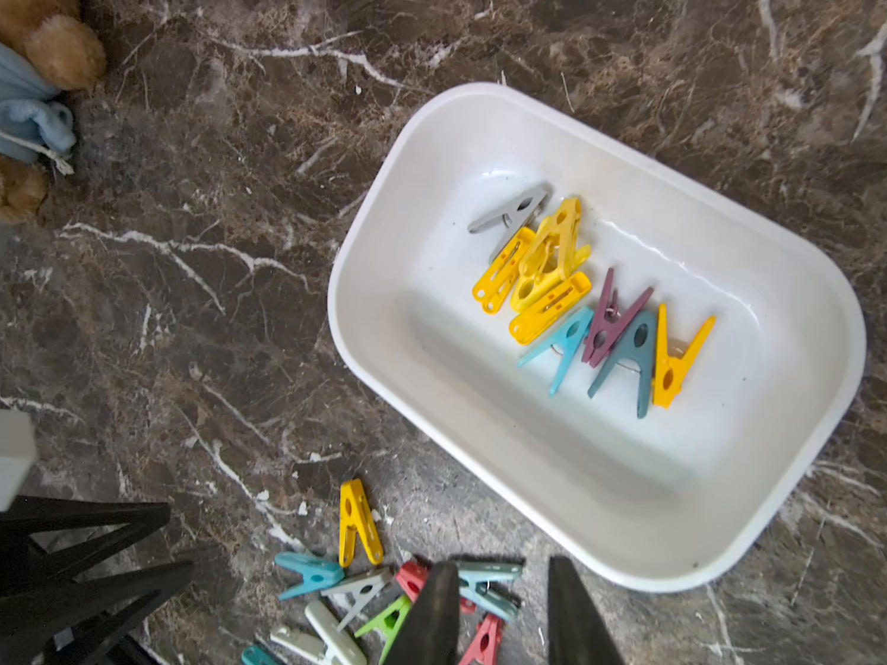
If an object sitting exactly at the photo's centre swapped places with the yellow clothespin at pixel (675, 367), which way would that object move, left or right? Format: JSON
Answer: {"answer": "right"}
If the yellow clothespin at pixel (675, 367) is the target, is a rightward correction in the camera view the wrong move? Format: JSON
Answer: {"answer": "no"}
